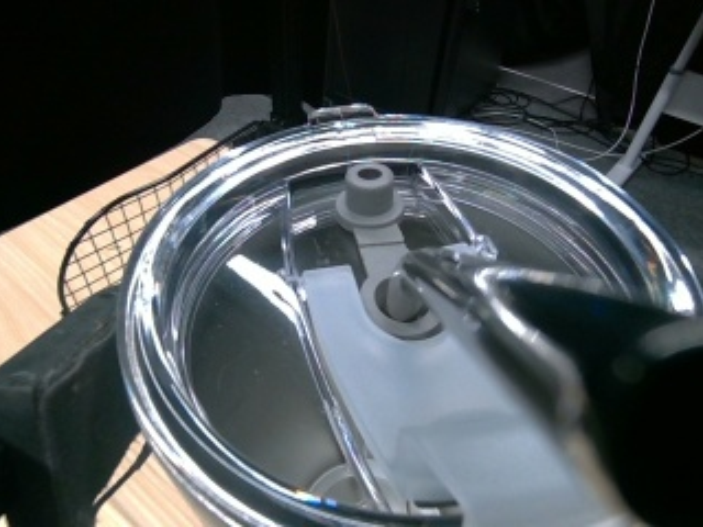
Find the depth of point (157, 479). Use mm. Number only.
346

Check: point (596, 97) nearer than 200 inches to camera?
yep

